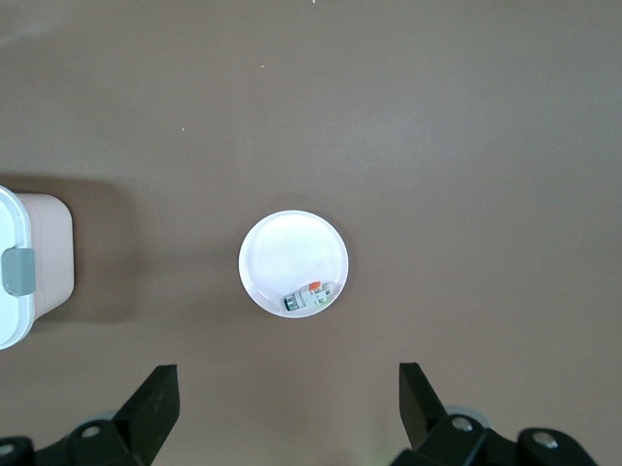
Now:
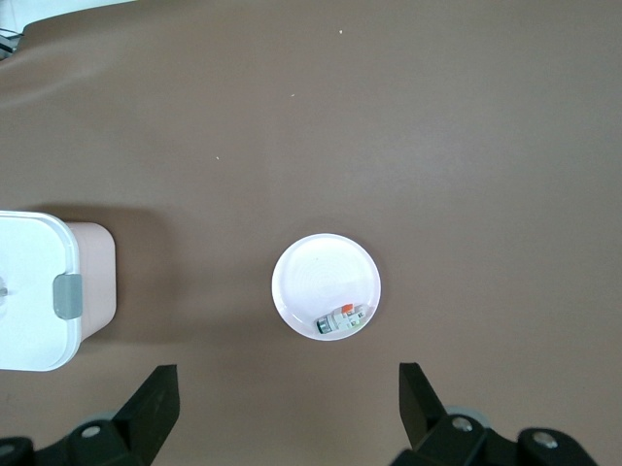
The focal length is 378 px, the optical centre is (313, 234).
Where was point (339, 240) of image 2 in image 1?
[308, 217]
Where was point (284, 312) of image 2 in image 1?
[251, 289]
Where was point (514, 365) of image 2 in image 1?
[474, 341]
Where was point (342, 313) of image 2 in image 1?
[310, 290]
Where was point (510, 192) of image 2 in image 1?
[477, 173]
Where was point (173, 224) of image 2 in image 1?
[135, 198]
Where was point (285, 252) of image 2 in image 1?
[252, 229]
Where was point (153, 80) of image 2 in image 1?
[112, 42]
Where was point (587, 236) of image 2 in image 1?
[546, 217]
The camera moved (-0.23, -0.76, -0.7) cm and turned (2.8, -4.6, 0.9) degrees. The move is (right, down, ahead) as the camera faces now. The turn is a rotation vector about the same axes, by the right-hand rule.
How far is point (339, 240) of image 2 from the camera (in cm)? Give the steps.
Same point in image 1: (308, 217)
Lens distortion: small
Corrected for the turn = (308, 217) rotated by (-2.8, 4.6, -0.9) degrees = (338, 235)
Parallax in y = 235 − 240 = -5 px, too small to triangulate
Depth ≈ 63.3 cm
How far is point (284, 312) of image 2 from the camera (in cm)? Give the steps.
Same point in image 1: (251, 289)
Lens distortion: small
Corrected for the turn = (251, 289) rotated by (-2.8, 4.6, -0.9) degrees = (282, 308)
Parallax in y = 308 − 312 = -4 px, too small to triangulate
Depth ≈ 64.9 cm
